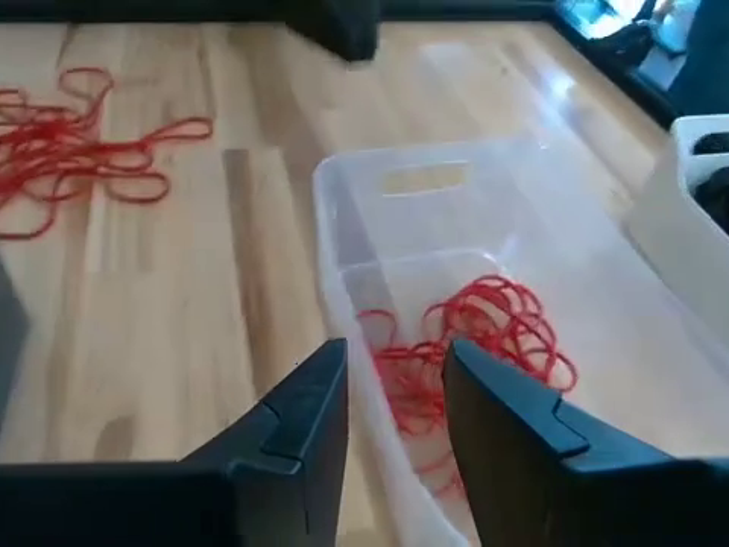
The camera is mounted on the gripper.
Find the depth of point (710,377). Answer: approx. 28.9 cm
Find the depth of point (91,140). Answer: approx. 36.0 cm
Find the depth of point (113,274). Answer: approx. 28.5 cm
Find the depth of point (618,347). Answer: approx. 29.7 cm
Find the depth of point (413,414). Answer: approx. 24.8 cm
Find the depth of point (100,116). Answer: approx. 38.2 cm
